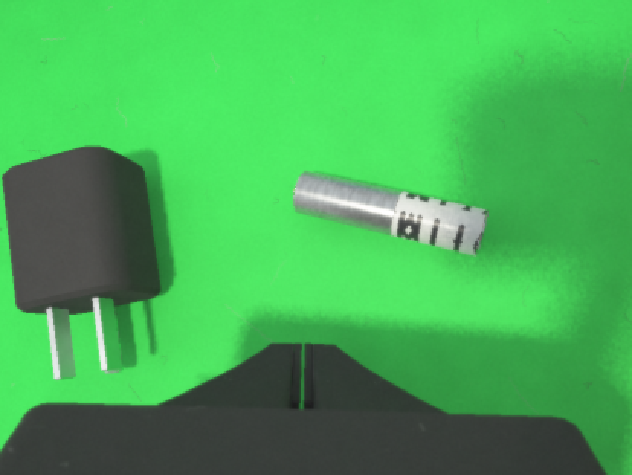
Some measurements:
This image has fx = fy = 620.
In the wrist camera image, what side-to-side and up-down translation aligns the tool tip with the battery at (391, 211), in m? Number only. Positive means right and up.
[+0.02, +0.03]
In this picture, how far from the camera is the spot at (177, 237), in m? Number only.
0.16
Tell the distance of the fingers tips to the charger at (80, 245). [m] Number only.
0.06
What distance is the battery at (391, 211) from the camera at, in m? Number only.
0.14
I need the approach-axis distance from the fingertips to the spot at (150, 25). [m] Number only.
0.06
Move the end effector until it points at the spot at (177, 237) — how far in each direction, sideways and vertical, in m? Number only. Count right and up as positive.
[-0.03, +0.02]
lateral delta fingertips to the spot at (150, 25)
[m] Number only. Use signs: + is right.
-0.04
